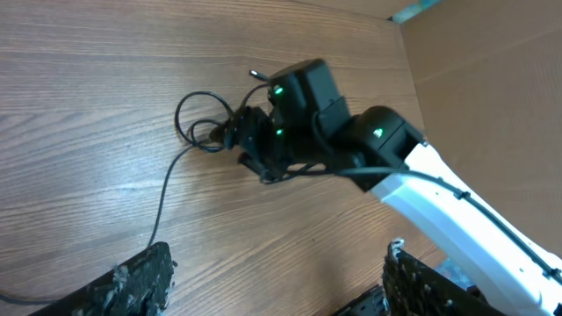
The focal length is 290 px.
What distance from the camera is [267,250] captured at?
1.855 feet

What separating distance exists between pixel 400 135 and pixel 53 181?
459 mm

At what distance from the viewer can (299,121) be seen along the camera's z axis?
1.073ft

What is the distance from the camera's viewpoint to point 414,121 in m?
0.937

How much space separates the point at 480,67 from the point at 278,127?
2.480ft

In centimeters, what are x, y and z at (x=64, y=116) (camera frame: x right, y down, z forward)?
(-32.0, -6.2, 41.6)

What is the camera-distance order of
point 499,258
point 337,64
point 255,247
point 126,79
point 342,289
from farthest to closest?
1. point 337,64
2. point 342,289
3. point 255,247
4. point 126,79
5. point 499,258

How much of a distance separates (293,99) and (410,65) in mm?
830

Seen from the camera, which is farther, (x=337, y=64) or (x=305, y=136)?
(x=337, y=64)

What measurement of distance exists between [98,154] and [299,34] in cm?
52.1

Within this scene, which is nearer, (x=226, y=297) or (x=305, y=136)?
(x=305, y=136)

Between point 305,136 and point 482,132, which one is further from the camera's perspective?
point 482,132

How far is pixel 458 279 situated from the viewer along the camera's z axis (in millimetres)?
965

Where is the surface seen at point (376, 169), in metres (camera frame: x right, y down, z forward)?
(0.092, 0.011, 0.278)

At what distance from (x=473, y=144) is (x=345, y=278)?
1.882 ft

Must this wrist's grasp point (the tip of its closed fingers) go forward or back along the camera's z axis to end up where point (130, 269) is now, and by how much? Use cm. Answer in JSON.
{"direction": "back", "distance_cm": 2.3}

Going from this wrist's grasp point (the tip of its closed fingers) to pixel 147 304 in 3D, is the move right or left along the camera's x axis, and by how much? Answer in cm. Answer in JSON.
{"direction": "left", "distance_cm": 3.8}

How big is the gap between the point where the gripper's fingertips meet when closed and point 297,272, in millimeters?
543

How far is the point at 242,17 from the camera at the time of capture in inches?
24.45

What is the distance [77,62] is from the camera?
0.435m

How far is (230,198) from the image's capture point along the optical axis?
54.0 centimetres

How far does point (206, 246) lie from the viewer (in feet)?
1.646

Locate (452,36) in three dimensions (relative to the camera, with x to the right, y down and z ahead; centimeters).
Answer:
(51.7, -36.9, 85.6)

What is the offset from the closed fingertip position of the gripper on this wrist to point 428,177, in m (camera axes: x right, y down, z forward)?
(0.143, -0.015, 0.181)

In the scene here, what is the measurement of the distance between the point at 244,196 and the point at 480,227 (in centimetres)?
38.8

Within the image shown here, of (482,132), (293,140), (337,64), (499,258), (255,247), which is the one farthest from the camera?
(482,132)

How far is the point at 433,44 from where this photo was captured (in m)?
0.906
